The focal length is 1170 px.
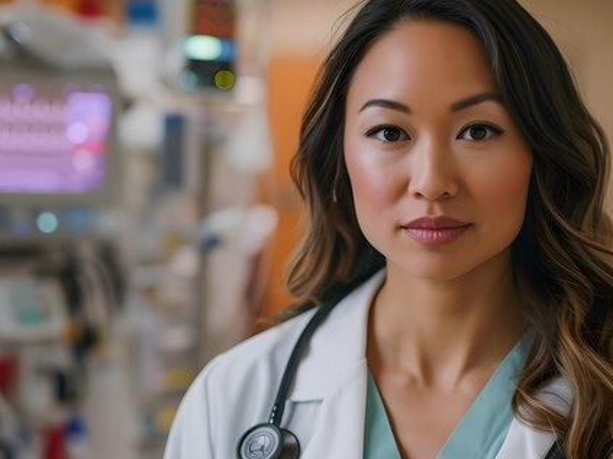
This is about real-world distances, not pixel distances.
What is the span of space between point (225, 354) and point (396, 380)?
8.5 inches

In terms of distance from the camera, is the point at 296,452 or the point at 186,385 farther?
the point at 186,385

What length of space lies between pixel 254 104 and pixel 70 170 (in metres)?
1.03

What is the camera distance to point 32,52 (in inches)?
123

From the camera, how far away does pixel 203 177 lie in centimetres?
360

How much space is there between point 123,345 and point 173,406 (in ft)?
1.47

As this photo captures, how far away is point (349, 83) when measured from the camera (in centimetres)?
130

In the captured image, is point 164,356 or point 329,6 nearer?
point 164,356

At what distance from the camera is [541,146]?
1239mm

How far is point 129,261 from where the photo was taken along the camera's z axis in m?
3.77

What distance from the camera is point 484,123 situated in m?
1.21

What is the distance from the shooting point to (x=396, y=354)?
4.56 feet

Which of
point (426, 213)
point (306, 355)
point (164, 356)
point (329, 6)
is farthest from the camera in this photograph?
point (329, 6)

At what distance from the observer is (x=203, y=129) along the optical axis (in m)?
3.80

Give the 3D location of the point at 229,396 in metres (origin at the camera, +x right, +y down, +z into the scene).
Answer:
(-0.09, 0.19, 1.36)

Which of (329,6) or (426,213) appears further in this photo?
(329,6)

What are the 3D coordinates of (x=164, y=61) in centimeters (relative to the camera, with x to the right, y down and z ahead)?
(-43, -51, 356)

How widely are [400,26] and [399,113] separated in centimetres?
10

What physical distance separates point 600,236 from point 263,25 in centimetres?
252

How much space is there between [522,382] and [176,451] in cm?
41

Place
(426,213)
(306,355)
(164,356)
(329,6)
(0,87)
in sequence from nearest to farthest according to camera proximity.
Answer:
(426,213)
(306,355)
(0,87)
(164,356)
(329,6)

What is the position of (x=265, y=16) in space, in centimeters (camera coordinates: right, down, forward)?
(-13, -68, 376)

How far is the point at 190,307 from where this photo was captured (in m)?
4.28
